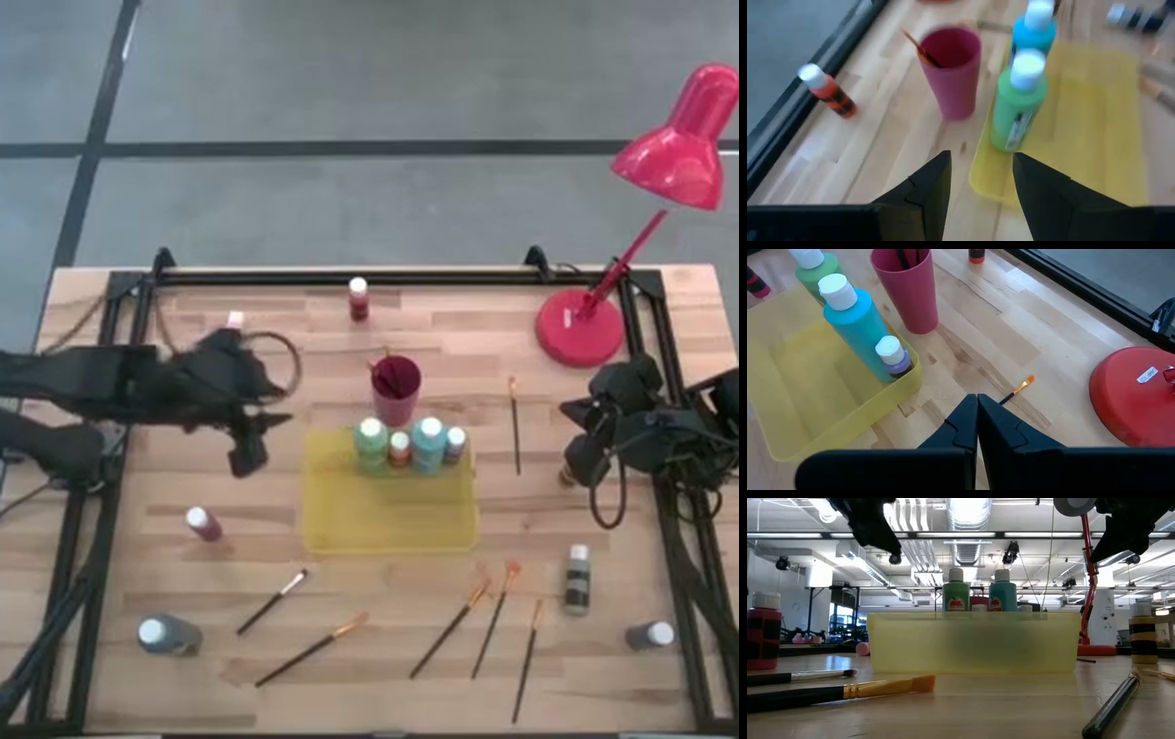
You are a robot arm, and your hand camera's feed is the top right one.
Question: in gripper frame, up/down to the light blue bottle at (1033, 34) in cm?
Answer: Up by 6.6 cm.

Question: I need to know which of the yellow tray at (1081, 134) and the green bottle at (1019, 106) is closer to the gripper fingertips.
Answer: The green bottle.

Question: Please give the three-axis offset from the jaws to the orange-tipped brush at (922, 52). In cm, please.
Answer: Left by 5.8 cm, up by 4.7 cm, forward by 17.0 cm.

